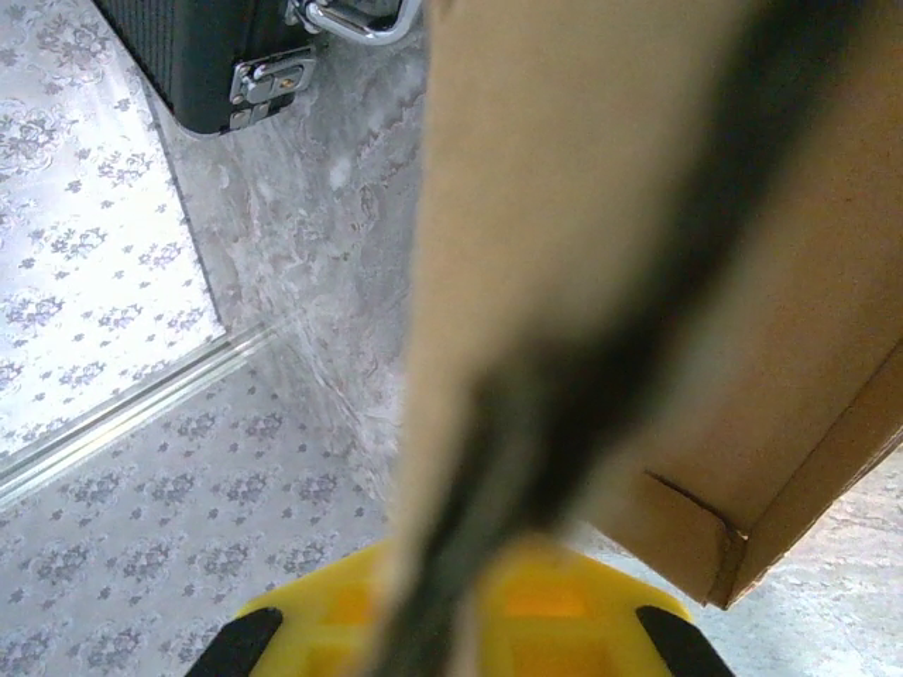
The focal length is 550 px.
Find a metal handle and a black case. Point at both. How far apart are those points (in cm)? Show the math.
Metal handle: at (349, 20), depth ~ 20.9 cm
Black case: at (189, 45), depth ~ 21.6 cm
Offset in the image plane ~ 6.5 cm
Depth offset = 21.6 - 20.9 = 0.7 cm
Distance = sqrt(offset in the image plane**2 + depth offset**2) = sqrt(6.5**2 + 0.7**2) = 6.5 cm
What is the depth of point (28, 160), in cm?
45.4
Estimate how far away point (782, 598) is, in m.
0.24
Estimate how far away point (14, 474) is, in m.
0.63
